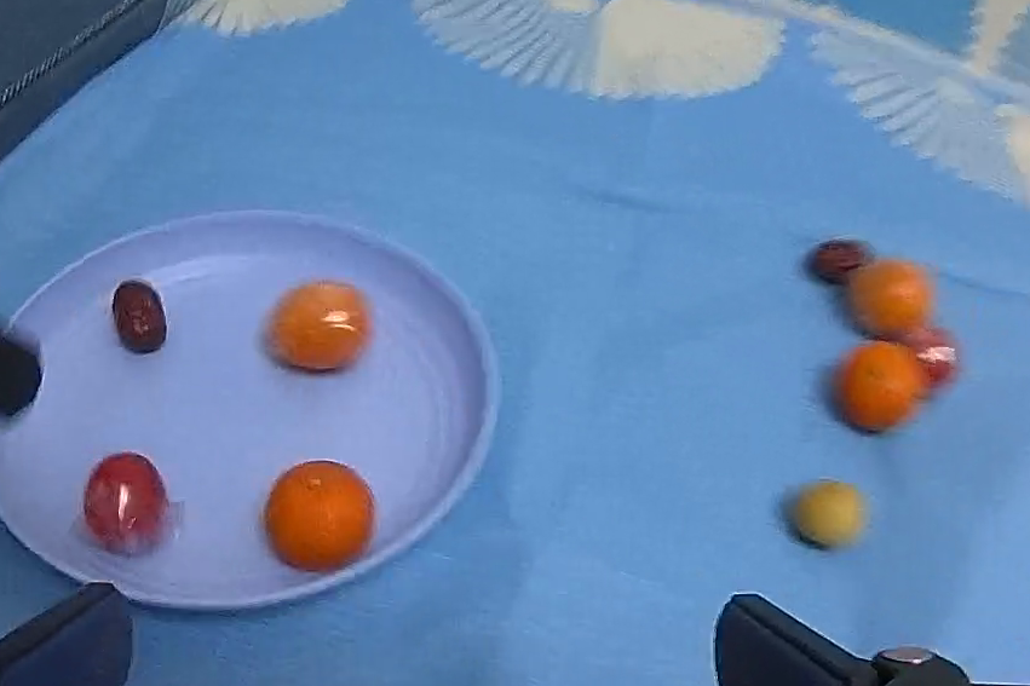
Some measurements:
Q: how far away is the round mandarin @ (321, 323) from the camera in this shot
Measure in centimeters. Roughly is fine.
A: 34cm
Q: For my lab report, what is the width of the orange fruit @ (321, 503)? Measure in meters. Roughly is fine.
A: 0.04m
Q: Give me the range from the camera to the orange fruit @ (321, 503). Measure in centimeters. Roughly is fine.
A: 29cm
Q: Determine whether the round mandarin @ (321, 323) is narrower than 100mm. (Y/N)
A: Y
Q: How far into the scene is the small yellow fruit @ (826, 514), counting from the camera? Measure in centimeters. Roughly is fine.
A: 30cm
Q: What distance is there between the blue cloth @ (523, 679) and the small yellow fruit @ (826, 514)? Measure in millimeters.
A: 127mm
